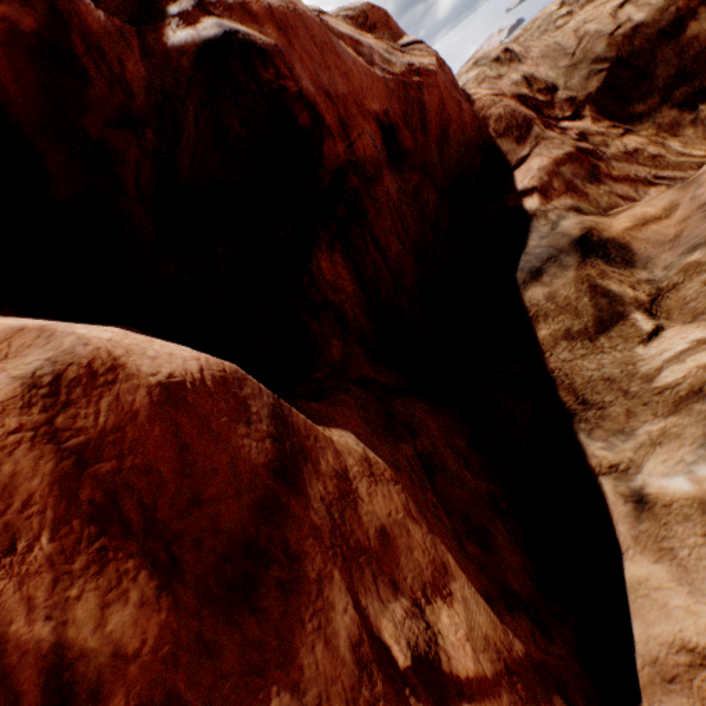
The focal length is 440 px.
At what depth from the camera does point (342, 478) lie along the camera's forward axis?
3.48 meters

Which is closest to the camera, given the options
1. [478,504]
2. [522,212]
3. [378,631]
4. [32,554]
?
[32,554]

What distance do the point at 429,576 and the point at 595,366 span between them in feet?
12.4

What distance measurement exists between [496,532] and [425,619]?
1.82m

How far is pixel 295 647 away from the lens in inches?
94.7

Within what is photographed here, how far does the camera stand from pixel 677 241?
6.02 m

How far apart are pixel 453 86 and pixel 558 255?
6528mm

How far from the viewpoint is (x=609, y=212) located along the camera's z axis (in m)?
7.88

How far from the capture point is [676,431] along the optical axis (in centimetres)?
437

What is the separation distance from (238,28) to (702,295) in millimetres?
6851

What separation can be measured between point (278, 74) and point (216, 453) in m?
5.36

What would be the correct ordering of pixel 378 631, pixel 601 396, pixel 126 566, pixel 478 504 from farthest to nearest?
pixel 601 396 → pixel 478 504 → pixel 378 631 → pixel 126 566

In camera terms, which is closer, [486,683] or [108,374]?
[108,374]

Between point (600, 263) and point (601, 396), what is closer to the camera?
point (601, 396)

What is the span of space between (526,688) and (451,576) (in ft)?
2.84

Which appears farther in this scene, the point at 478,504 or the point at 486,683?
the point at 478,504

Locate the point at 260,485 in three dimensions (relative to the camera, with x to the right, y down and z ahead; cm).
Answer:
(-57, 83, 286)

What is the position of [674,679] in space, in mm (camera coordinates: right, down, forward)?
(2549, 2568, 3410)

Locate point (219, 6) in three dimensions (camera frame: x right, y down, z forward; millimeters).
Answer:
(-1824, -4800, 6116)

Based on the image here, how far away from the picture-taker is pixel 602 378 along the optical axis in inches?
217

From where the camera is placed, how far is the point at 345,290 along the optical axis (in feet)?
20.3

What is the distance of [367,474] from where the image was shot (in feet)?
12.2

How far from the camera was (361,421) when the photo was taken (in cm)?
438
